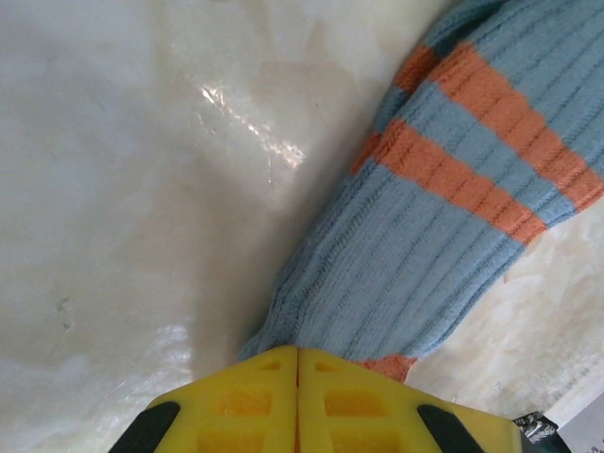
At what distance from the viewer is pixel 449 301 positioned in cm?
12.7

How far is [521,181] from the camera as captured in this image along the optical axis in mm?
108

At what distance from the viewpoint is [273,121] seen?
0.07 m

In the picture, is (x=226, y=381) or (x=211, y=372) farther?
(x=211, y=372)

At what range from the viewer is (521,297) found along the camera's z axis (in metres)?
0.19

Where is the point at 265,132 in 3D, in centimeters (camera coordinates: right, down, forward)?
(-0.6, -1.9, 7.4)

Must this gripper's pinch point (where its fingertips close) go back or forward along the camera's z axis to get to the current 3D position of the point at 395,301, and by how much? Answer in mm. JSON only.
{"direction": "forward", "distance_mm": 20}

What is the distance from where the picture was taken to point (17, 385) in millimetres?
81

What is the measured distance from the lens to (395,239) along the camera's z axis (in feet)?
0.33

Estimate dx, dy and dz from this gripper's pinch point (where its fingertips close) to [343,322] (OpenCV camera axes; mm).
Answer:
(13, -8, 13)

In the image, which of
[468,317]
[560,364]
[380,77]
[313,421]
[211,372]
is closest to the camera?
[313,421]

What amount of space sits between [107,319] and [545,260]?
18.5 centimetres

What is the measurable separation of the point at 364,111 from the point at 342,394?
59 millimetres

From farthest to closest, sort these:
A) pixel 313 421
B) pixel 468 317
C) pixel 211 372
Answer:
pixel 468 317 > pixel 211 372 > pixel 313 421

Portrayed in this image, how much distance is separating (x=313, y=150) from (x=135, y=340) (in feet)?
0.20

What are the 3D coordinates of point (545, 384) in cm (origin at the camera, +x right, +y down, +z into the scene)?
(22.1, 13.8, 32.6)

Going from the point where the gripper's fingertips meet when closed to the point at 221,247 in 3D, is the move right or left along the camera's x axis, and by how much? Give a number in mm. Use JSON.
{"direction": "left", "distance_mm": 18}

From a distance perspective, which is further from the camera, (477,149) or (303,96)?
(477,149)

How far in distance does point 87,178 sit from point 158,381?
6.2cm

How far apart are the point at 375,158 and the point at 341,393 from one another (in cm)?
5.1

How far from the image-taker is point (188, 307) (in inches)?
3.57

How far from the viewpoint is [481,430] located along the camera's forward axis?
0.400ft

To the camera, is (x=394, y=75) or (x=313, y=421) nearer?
(x=313, y=421)

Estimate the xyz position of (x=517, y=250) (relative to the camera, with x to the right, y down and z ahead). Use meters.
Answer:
(0.076, 0.007, 0.126)

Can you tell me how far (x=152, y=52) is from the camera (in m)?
0.06

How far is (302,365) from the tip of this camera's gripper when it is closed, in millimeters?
16
